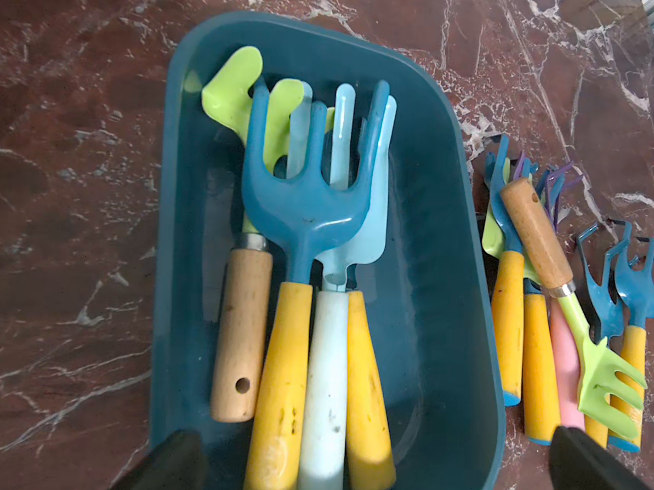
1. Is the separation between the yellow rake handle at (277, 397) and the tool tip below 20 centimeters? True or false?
true
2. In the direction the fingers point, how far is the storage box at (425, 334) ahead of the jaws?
Still 13.4 centimeters.
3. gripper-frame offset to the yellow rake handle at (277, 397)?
It's 4.8 centimeters left, 5.8 centimeters down and 6.4 centimeters forward in the gripper's frame.
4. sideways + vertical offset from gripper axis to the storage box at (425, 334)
The sideways and vertical offset from the gripper's axis to the storage box at (425, 334) is 3.4 centimeters right and 8.2 centimeters down.
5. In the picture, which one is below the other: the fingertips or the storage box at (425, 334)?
The fingertips appear below the storage box at (425, 334) in the picture.
